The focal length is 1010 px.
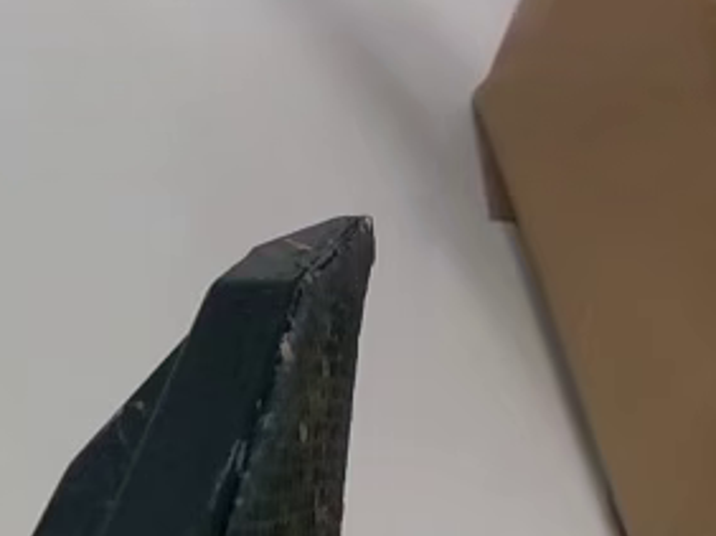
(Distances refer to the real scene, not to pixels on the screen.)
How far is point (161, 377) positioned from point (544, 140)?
0.25 metres

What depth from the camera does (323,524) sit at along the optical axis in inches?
3.23

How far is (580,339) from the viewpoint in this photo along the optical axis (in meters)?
0.29

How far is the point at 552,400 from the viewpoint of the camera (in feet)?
1.01

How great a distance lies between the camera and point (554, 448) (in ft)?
0.98

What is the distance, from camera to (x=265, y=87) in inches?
13.93

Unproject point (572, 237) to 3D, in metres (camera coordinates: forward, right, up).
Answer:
(0.294, 0.064, 0.009)

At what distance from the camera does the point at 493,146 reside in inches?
13.39

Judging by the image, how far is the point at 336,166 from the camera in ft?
1.12

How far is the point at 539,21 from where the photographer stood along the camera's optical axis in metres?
0.31

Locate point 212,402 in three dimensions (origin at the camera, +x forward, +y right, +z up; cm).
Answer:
(7.1, -0.9, -0.9)

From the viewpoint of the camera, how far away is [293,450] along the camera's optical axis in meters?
0.07

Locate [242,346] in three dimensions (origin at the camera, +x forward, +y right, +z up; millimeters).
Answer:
(74, -8, -5)
